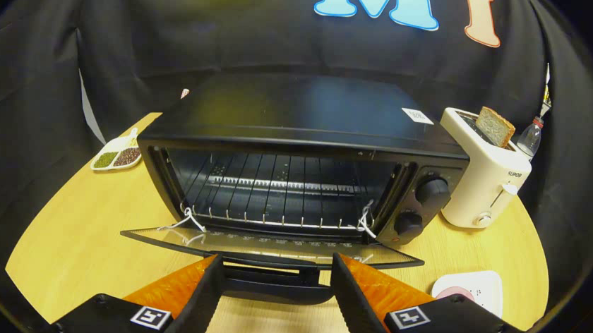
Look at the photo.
Question: For this photo, is the spot at (x=296, y=187) or the spot at (x=191, y=323) closer to the camera? Reply in plain English.
Answer: Between the spot at (x=296, y=187) and the spot at (x=191, y=323), the one more in the foreground is the spot at (x=191, y=323).

Question: For this photo, is the spot at (x=385, y=197) or the spot at (x=249, y=45) closer to the camera? Reply in plain English.
Answer: Between the spot at (x=385, y=197) and the spot at (x=249, y=45), the one more in the foreground is the spot at (x=385, y=197).

Question: For this photo, is the spot at (x=246, y=43) or the spot at (x=399, y=102) closer to the camera? Reply in plain English.
Answer: Between the spot at (x=246, y=43) and the spot at (x=399, y=102), the one more in the foreground is the spot at (x=399, y=102).

Question: Give the depth of the spot at (x=454, y=205) relative to the camera. Reply in plain English.
Answer: The distance between the lens and the spot at (x=454, y=205) is 30.8 centimetres.

Question: The spot at (x=249, y=45) is how far from the spot at (x=385, y=197)? Reply in plain English.
Answer: Taking depth into account, the spot at (x=385, y=197) and the spot at (x=249, y=45) are 56.6 centimetres apart.

Question: How much distance lies between the spot at (x=399, y=102) and the spot at (x=246, y=43), point to point? Reply in plain English.
Answer: The Euclidean distance from the spot at (x=399, y=102) to the spot at (x=246, y=43) measures 47.7 centimetres.

Question: how far the spot at (x=454, y=205) from the spot at (x=296, y=187)
Reply in plain English.
Answer: The spot at (x=296, y=187) lies at a distance from the spot at (x=454, y=205) of about 27.3 centimetres.

